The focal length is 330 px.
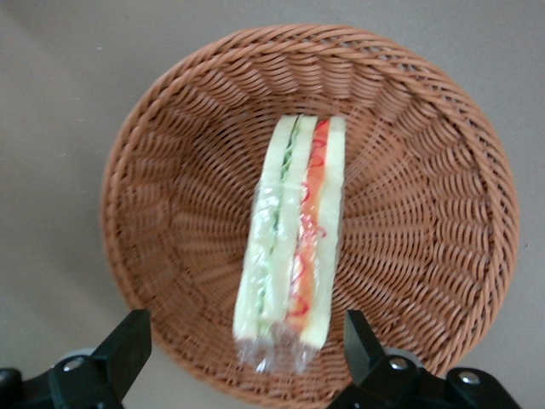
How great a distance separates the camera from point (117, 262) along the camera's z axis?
0.848ft

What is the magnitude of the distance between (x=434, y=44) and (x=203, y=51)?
16.5 cm

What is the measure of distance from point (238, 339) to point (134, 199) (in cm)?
14.8

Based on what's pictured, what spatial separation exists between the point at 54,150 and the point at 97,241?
9.2 centimetres

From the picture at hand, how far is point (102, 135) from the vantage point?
28.8 centimetres

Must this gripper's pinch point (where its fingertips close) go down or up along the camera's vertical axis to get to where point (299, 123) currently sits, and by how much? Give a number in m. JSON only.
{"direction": "up", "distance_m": 0.110}

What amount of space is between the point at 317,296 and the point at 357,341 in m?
0.05

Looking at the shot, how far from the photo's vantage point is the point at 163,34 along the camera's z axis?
259 millimetres

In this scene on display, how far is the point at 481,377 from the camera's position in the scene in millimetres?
95

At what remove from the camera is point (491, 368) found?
306mm

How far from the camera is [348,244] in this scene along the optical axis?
10.94 inches

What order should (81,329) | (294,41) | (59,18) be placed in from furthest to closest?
1. (81,329)
2. (59,18)
3. (294,41)

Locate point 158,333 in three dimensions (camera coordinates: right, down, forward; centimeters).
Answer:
(-9.7, 10.4, 27.5)

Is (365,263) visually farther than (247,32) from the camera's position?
Yes

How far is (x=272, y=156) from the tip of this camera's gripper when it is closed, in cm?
9.6

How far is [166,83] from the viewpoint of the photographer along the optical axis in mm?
212

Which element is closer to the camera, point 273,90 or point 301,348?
point 301,348

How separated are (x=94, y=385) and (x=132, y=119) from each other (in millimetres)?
176

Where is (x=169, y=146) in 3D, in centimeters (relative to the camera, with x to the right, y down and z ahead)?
(-8.1, -4.8, 25.3)

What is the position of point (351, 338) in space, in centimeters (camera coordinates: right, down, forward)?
(3.1, 5.2, 13.3)

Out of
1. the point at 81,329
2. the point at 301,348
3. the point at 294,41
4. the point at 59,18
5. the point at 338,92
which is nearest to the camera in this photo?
the point at 301,348

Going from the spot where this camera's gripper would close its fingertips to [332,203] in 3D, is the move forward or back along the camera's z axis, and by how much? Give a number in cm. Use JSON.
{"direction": "forward", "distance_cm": 2.7}

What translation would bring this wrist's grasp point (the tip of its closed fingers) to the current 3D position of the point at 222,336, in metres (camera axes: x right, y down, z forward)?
(-0.036, 0.064, 0.138)

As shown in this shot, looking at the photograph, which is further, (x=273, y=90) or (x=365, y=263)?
(x=365, y=263)

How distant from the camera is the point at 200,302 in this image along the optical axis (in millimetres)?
307

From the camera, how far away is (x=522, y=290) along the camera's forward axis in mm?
281

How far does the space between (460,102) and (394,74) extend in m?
0.04
